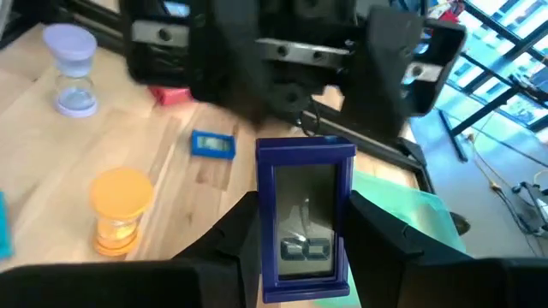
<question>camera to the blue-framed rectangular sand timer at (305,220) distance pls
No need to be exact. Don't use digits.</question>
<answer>Four inches.</answer>
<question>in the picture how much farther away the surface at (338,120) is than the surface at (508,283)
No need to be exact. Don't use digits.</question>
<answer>Twenty-two inches.</answer>
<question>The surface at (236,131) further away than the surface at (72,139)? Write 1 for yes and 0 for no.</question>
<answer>1</answer>
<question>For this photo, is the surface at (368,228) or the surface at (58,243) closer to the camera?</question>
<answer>The surface at (368,228).</answer>
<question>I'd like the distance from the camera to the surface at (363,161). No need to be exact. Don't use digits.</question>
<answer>Twenty-two inches.</answer>
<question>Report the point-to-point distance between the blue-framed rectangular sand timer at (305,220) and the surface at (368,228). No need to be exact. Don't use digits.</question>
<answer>One inch.</answer>
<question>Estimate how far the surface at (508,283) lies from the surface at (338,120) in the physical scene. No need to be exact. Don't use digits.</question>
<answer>Twenty-two inches.</answer>
